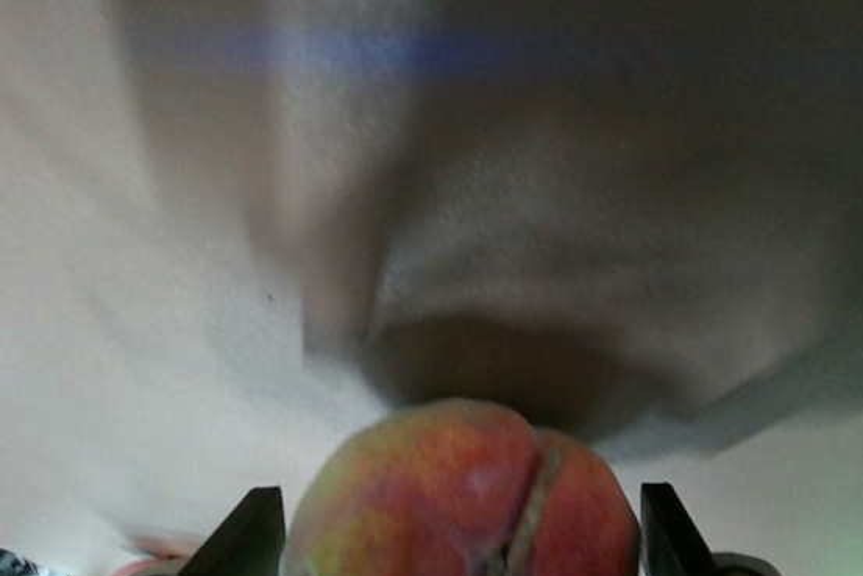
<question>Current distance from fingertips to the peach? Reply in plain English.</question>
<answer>The separation between the fingertips and the peach measures 45 mm.</answer>
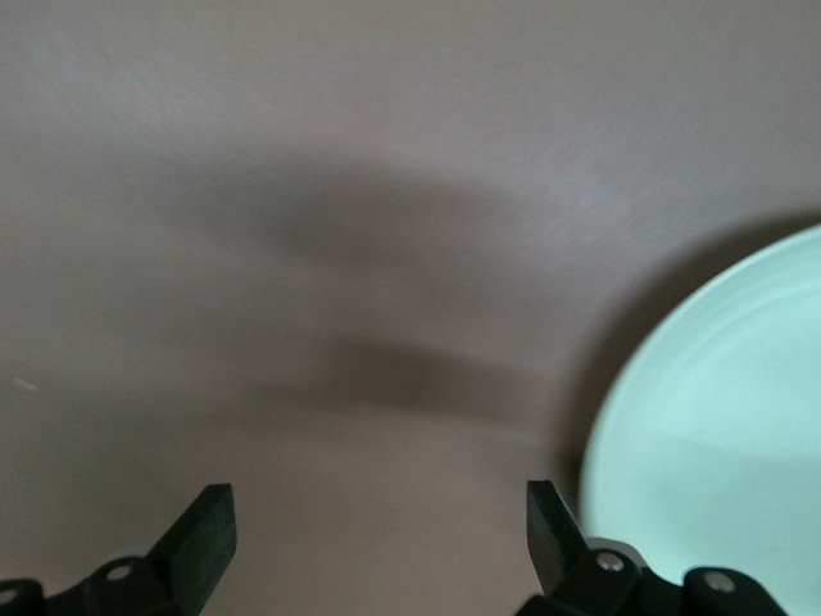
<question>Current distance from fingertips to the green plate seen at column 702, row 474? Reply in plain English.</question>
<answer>The separation between the fingertips and the green plate measures 150 mm.</answer>
